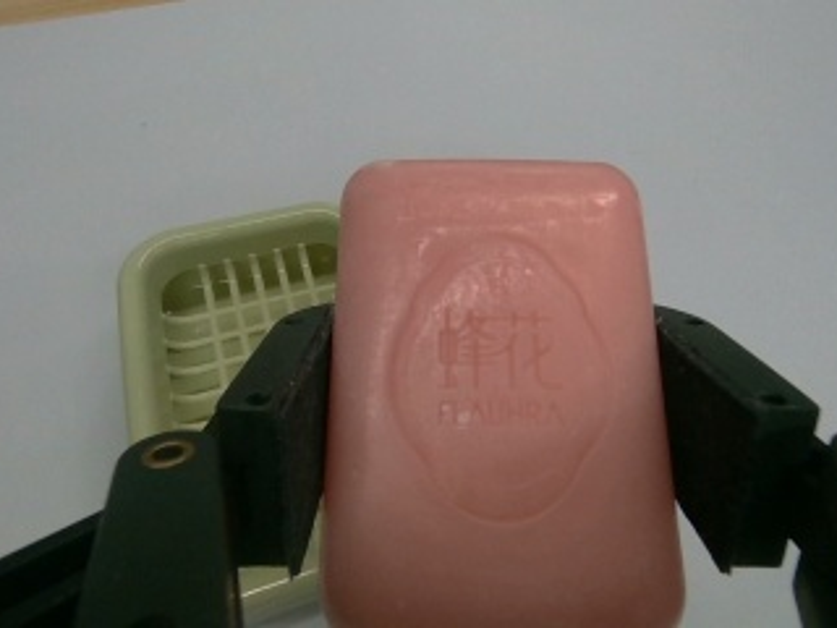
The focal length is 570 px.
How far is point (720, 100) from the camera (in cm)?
30.1
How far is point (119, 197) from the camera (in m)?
0.237
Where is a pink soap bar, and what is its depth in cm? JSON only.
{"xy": [500, 519], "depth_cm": 7.0}
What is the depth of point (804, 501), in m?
0.067
